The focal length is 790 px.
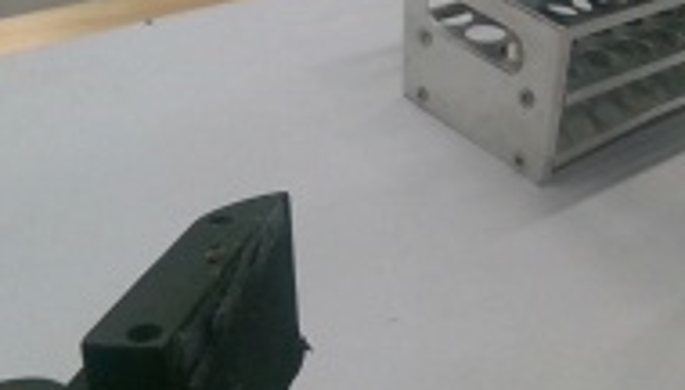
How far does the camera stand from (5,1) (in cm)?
200.3

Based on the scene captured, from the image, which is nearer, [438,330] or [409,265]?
[438,330]

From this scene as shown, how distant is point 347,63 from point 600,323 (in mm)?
225

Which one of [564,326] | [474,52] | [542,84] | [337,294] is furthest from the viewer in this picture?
[474,52]

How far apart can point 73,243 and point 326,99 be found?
5.66 inches

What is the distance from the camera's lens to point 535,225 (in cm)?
31.1

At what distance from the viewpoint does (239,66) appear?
0.432 m

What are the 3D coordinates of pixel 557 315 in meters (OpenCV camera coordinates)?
(0.076, 0.043, 0.267)

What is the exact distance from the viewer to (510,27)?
314mm

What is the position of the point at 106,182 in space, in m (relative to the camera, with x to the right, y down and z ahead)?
(-0.096, -0.005, 0.346)

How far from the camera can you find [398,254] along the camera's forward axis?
0.299 metres

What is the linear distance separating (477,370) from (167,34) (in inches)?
11.70

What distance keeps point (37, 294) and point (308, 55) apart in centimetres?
20.7

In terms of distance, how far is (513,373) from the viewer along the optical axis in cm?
24.6

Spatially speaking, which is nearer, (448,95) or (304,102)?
(448,95)

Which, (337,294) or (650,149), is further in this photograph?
(650,149)

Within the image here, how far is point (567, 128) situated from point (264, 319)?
0.855 ft

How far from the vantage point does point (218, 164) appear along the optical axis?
0.356m

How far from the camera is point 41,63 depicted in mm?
440

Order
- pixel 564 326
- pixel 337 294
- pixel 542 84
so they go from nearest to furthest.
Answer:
pixel 564 326 → pixel 337 294 → pixel 542 84

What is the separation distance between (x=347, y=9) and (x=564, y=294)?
0.274 meters

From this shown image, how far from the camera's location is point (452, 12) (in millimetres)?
360

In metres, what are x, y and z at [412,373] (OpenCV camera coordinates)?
(0.023, 0.057, 0.249)
